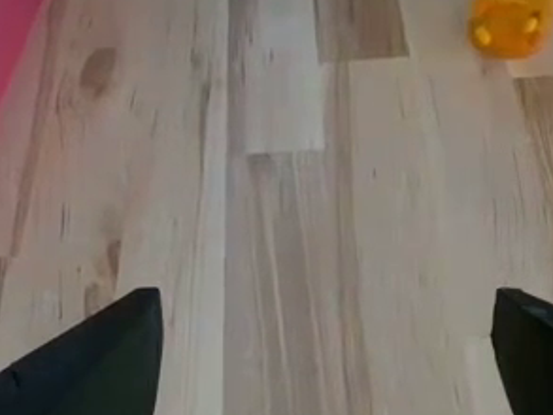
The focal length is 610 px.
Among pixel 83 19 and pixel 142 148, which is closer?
pixel 142 148

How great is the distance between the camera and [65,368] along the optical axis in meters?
0.074

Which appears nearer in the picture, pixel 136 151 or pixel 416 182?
pixel 416 182

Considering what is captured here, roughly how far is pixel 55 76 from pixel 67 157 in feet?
0.173

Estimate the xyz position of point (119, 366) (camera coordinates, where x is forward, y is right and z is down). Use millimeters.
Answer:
(83, -21, 22)

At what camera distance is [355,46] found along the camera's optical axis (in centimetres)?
30.0

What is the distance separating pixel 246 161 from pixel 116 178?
59 millimetres

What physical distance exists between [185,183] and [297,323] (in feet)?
0.266

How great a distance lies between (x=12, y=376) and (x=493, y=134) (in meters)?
0.238

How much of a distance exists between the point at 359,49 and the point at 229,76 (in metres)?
0.065

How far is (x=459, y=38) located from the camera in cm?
29.6

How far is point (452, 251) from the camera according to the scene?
24.2cm

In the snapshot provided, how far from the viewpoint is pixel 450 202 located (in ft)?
0.829

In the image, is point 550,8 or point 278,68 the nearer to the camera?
point 550,8

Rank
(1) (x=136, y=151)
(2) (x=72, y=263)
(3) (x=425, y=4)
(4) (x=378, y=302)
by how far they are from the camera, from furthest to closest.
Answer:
(3) (x=425, y=4) → (1) (x=136, y=151) → (2) (x=72, y=263) → (4) (x=378, y=302)

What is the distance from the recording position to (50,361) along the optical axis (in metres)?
0.076

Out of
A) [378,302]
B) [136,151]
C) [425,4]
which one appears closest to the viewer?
[378,302]

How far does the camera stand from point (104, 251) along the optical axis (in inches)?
10.06

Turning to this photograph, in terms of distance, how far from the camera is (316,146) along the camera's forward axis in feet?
0.895

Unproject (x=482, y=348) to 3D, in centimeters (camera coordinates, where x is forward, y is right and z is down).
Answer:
(22.2, 7.5, 5.1)

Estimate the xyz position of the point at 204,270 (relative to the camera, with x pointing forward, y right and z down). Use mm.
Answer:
(247, -29, 25)

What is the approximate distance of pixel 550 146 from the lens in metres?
0.262

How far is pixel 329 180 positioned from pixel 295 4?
0.360 feet
